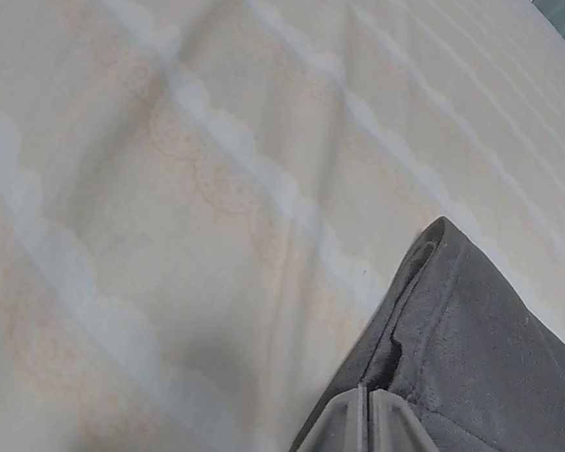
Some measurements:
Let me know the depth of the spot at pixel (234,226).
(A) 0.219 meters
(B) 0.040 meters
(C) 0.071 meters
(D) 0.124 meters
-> D
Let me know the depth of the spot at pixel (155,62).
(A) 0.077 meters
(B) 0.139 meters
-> B
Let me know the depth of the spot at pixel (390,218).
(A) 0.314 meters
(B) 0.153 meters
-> B
